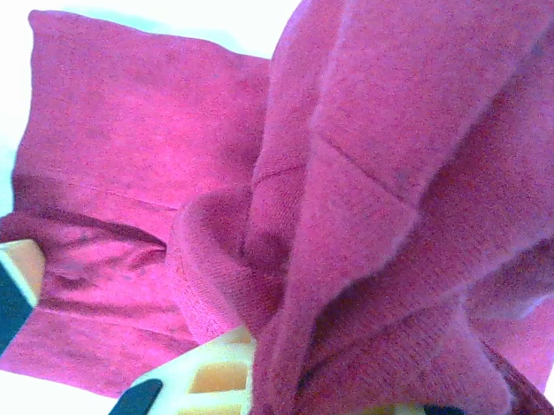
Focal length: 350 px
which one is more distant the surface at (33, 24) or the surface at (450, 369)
surface at (33, 24)
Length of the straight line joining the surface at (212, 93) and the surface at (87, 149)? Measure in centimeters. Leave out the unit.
8.3
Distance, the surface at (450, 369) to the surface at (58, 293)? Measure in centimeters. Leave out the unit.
22.5
